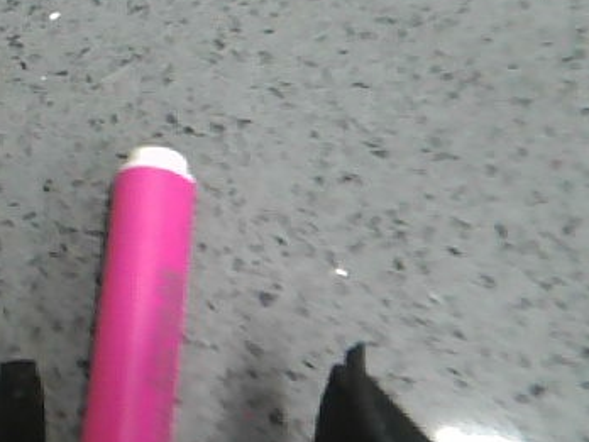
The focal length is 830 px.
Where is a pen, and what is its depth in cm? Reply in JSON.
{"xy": [136, 371], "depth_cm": 14.4}
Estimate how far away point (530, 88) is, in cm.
17.1
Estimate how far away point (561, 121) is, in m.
0.169
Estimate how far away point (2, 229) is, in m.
0.167
